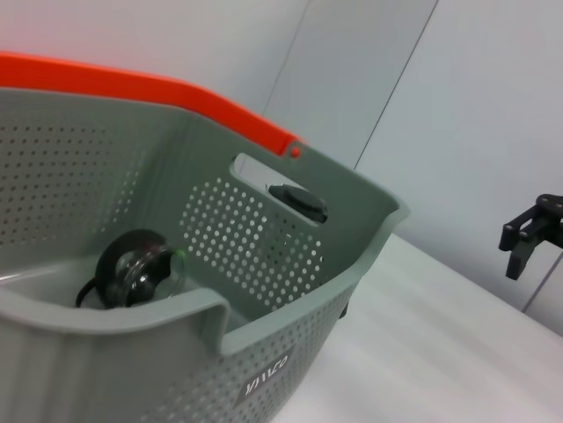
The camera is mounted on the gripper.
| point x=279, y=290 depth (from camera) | 20.0 in |
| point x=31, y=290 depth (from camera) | 17.8 in |
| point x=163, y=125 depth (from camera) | 19.9 in |
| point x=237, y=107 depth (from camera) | 20.0 in |
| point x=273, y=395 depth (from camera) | 13.9 in |
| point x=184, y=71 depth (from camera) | 21.0 in |
